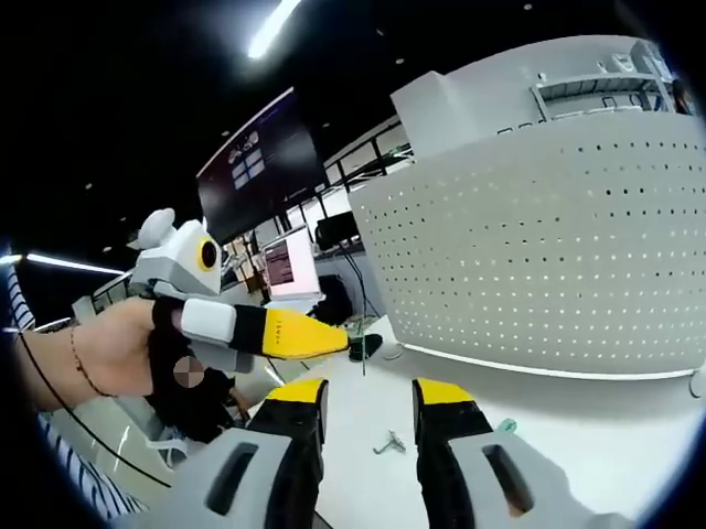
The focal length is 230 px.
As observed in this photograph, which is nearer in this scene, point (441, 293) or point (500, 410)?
point (500, 410)

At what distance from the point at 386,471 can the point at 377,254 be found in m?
0.394

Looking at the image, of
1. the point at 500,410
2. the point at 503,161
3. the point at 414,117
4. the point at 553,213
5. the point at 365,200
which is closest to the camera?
the point at 553,213

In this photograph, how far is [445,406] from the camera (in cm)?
7.7

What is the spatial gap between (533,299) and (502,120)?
8.857 feet

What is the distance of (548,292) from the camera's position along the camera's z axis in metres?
0.246

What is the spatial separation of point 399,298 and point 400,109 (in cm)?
302.4

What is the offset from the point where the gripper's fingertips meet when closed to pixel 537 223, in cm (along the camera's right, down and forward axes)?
(20.0, -11.5, 10.2)

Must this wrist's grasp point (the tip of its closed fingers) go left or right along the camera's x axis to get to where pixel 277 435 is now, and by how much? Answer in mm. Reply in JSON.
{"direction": "left", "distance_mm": 41}

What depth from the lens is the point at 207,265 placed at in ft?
0.524

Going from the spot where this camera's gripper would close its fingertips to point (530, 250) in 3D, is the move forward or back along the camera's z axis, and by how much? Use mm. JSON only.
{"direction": "forward", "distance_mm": 122}

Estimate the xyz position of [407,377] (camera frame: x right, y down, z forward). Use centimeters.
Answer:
(8.1, 21.3, 42.9)

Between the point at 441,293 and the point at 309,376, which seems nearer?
the point at 441,293

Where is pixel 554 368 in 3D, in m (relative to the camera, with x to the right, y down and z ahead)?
(0.303, 0.158, 0.263)

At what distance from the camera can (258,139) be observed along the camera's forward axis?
1.931ft

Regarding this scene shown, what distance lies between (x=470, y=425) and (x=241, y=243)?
16.973 feet

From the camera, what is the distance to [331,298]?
2.744 metres

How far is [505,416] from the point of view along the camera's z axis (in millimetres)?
250

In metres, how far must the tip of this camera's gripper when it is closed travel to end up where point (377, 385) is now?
0.354

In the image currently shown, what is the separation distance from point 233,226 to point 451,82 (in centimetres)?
289.1

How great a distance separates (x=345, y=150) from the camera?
13.646 feet

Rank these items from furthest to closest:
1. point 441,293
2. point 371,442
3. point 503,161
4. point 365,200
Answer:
point 365,200 > point 441,293 > point 371,442 > point 503,161

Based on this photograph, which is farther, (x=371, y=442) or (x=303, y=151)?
(x=303, y=151)

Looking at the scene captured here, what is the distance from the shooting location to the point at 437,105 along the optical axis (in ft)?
7.359

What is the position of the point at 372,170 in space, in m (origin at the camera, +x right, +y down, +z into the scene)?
(0.093, -1.867, 4.034)

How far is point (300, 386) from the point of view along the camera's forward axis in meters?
0.092

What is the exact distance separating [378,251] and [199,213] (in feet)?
15.667
